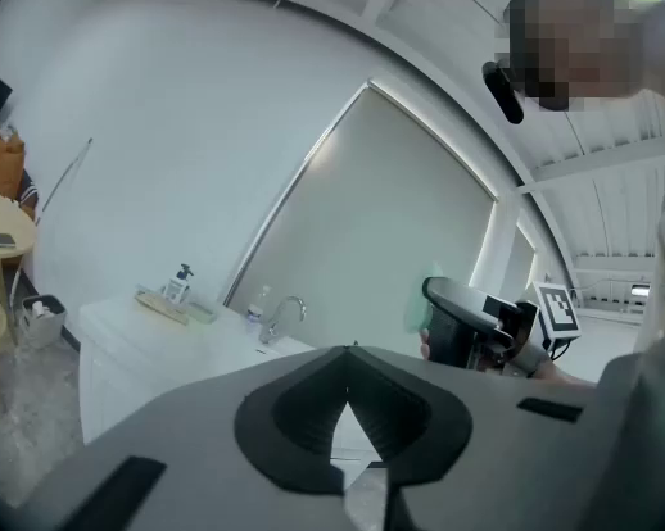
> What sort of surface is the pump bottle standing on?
A white countertop
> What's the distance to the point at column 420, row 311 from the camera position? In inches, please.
Around 7.2 inches.
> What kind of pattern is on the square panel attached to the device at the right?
A black and white square marker
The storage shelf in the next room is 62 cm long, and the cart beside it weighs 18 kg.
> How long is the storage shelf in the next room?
The storage shelf in the next room is 62 cm long.
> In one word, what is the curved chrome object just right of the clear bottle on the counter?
Faucet
